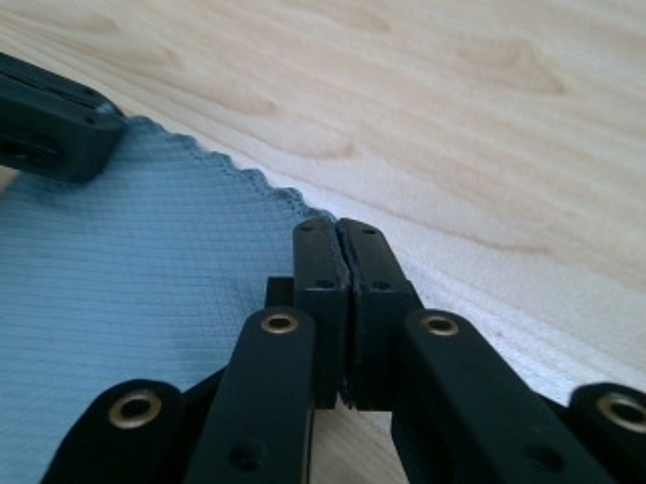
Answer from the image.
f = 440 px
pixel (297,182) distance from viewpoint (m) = 0.140
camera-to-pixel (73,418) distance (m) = 0.093
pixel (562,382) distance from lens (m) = 0.112
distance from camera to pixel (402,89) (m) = 0.157
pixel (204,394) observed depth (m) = 0.062
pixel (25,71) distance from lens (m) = 0.114
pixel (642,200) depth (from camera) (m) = 0.135
